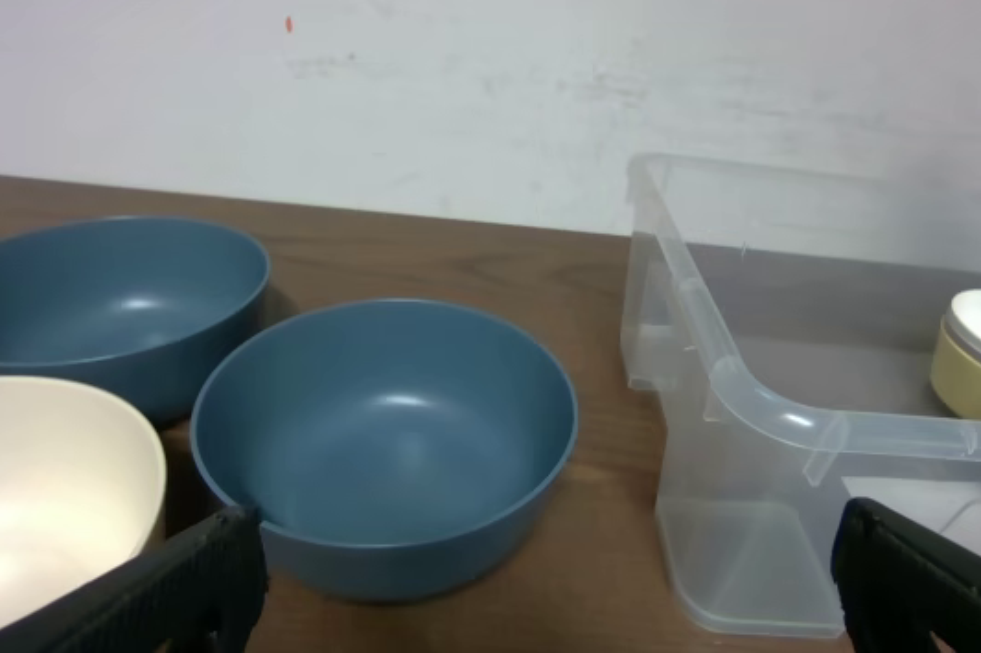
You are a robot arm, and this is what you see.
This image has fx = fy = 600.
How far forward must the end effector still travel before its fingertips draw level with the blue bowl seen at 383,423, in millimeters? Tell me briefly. The blue bowl seen at 383,423 is 210 millimetres ahead.
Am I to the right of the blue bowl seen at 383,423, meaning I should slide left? Yes.
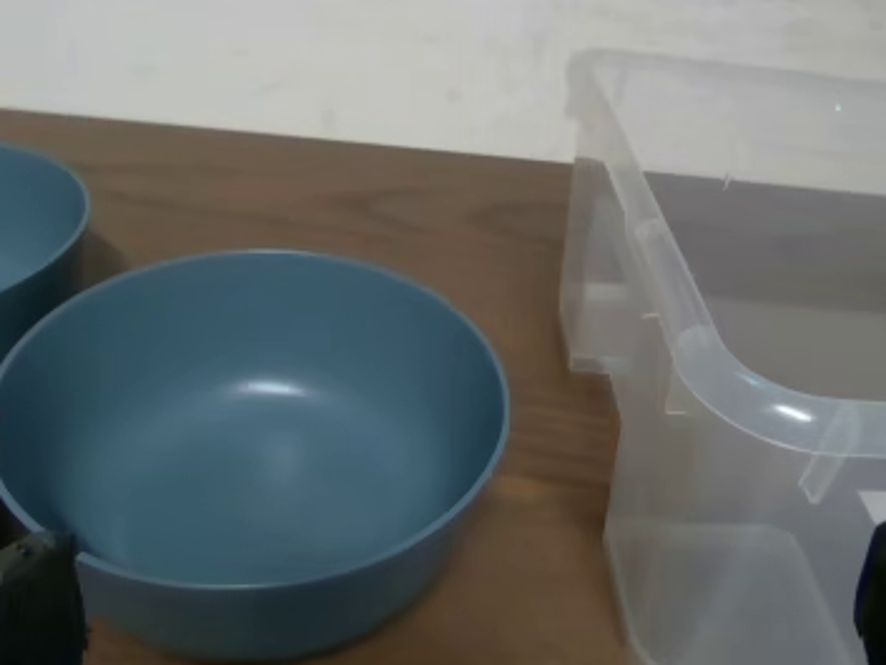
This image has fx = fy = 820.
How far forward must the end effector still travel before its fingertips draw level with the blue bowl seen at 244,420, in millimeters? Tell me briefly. The blue bowl seen at 244,420 is 211 millimetres ahead.
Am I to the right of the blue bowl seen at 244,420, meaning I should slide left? Yes.
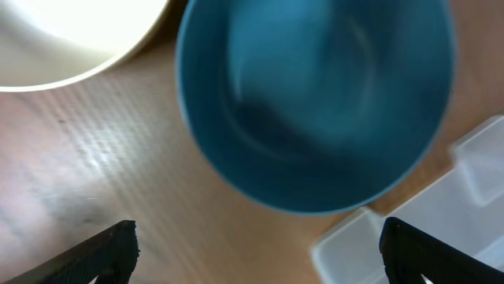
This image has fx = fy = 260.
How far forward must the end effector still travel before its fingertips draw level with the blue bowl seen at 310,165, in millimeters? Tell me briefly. The blue bowl is 117 millimetres ahead.
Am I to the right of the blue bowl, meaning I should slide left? No.
